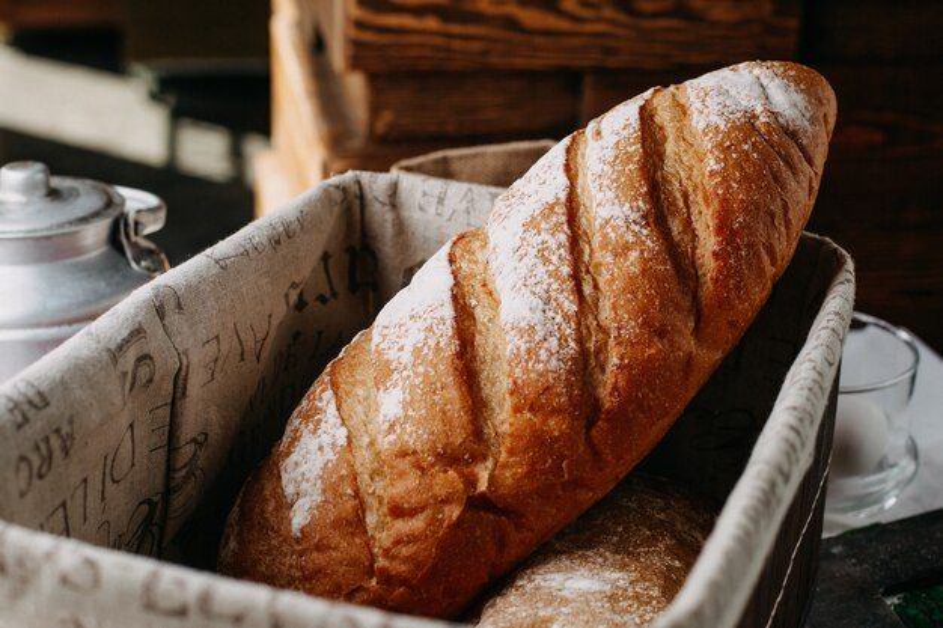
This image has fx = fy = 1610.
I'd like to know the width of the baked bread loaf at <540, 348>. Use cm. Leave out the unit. 9.8
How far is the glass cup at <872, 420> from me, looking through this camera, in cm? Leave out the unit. 67.7
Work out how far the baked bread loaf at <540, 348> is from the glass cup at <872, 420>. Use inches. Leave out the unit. 8.1
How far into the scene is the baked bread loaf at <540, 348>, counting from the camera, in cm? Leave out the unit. 53.7
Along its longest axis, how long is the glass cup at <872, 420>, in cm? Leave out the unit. 8.4
